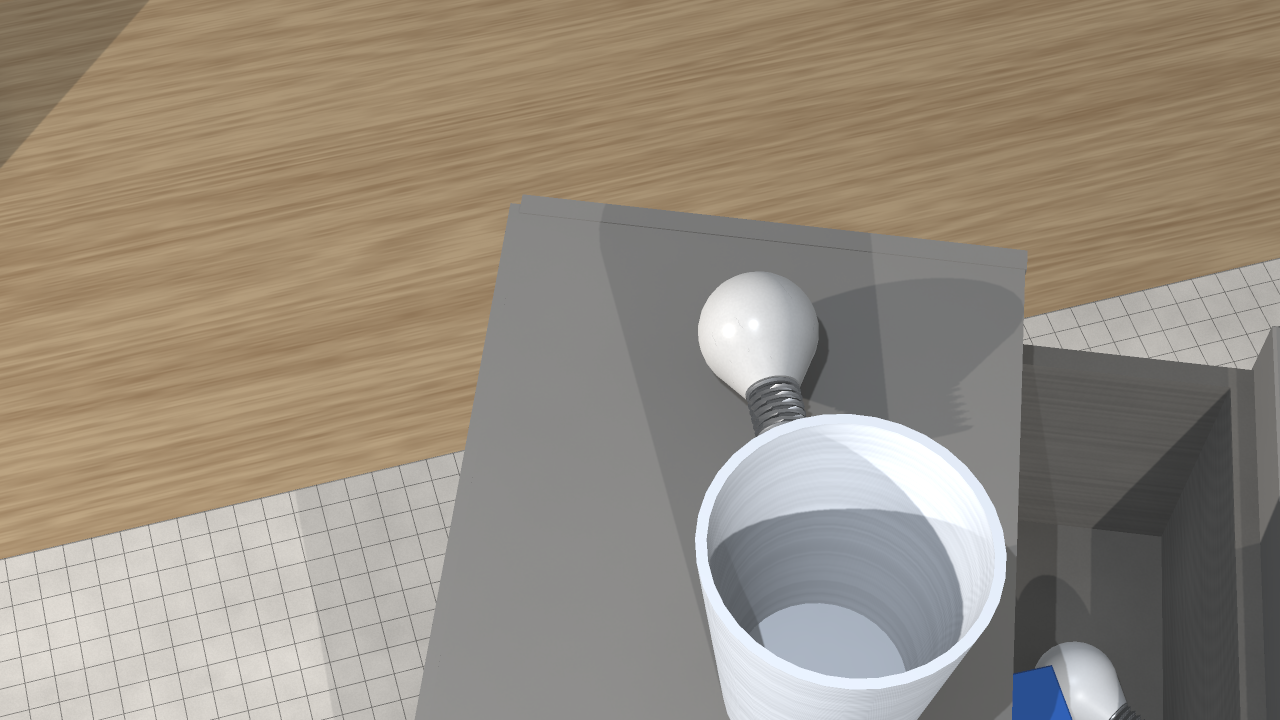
From where this photo was taken, how far away is the spot at (18, 376)?
~2.2 m
I want to know how far the spot at (1129, 345) is from the bulb at (761, 343).
~0.6 m
Determine whether the spot at (1129, 345) is located at a distance greater than 0.5 m from the camera. Reply YES or NO.
YES
